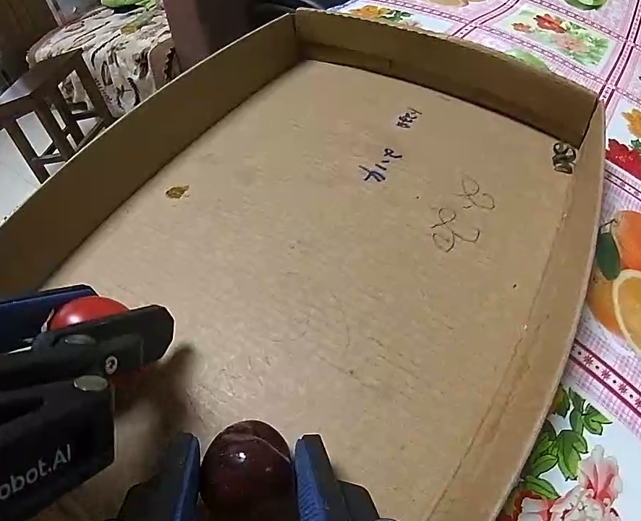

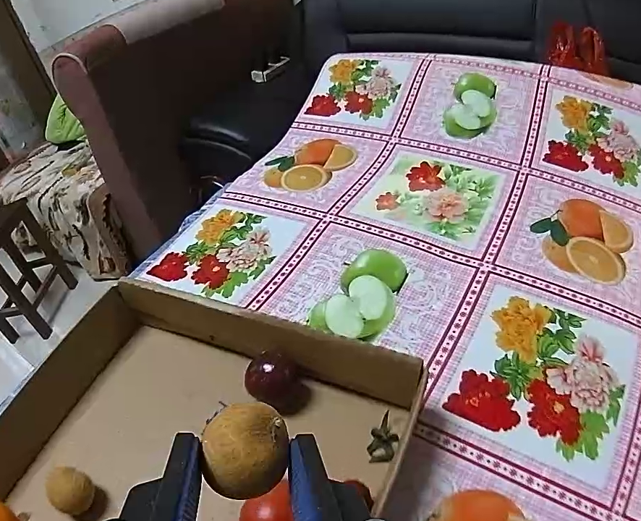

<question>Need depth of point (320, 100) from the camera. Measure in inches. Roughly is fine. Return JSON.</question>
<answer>{"answer_in": 18}</answer>
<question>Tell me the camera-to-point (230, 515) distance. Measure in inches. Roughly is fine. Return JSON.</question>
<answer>{"answer_in": 7}</answer>
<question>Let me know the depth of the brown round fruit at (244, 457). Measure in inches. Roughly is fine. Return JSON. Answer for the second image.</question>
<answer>{"answer_in": 4}</answer>
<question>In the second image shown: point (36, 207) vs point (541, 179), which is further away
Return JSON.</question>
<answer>{"answer": "point (36, 207)"}</answer>
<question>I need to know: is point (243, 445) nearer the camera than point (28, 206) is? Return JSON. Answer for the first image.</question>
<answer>{"answer": true}</answer>
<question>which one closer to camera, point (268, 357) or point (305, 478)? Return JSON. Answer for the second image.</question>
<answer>{"answer": "point (305, 478)"}</answer>
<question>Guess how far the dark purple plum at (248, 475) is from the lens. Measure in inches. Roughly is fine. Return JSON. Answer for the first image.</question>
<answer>{"answer_in": 4}</answer>
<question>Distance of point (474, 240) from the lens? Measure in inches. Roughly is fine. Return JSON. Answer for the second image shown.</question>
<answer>{"answer_in": 12}</answer>
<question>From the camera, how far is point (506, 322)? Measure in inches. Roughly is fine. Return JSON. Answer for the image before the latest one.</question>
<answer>{"answer_in": 6}</answer>
